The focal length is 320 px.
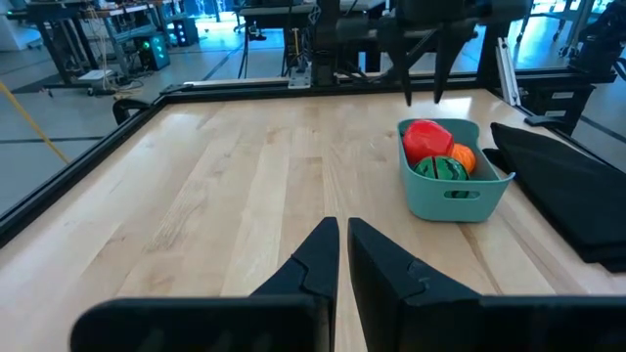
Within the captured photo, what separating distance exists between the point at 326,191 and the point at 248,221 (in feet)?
0.334

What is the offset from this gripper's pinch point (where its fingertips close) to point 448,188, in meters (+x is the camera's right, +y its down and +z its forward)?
(0.116, -0.011, 0.189)

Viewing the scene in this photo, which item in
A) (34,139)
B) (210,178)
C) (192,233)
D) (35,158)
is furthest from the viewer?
(34,139)

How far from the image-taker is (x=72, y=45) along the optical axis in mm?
3509

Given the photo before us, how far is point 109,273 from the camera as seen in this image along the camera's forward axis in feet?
0.992

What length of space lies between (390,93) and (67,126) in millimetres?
3321

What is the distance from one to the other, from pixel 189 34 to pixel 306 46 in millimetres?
4508

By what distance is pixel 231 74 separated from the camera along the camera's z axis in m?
3.471

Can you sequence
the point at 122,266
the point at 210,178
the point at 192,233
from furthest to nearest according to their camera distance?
the point at 210,178, the point at 192,233, the point at 122,266

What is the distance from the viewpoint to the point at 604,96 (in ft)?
9.097

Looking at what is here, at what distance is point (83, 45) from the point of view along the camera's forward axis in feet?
11.634

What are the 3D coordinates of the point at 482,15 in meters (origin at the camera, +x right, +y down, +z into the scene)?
(0.162, -0.159, 0.304)

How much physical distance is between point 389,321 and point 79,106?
4.257 metres

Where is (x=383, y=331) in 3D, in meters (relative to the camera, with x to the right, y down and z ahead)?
(0.015, 0.034, 0.069)

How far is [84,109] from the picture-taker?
3.273 metres

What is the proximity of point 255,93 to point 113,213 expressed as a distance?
1.371 ft

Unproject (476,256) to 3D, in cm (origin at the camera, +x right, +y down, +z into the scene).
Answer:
(14.9, 7.1, 29.0)

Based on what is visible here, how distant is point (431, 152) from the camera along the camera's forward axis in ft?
1.143

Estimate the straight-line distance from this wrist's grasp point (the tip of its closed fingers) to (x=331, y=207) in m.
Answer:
0.259

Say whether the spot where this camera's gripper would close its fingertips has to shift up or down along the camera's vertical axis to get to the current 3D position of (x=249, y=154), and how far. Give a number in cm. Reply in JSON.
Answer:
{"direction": "up", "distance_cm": 5.7}

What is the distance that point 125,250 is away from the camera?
12.90 inches

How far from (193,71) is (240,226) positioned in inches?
153.97

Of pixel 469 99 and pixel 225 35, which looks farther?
pixel 225 35

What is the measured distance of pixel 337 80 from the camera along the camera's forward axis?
2.362 feet

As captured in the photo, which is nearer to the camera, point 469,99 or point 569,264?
point 569,264

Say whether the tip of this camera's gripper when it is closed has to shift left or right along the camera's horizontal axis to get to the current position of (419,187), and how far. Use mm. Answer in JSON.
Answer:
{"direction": "right", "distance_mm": 92}

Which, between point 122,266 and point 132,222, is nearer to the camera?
point 122,266
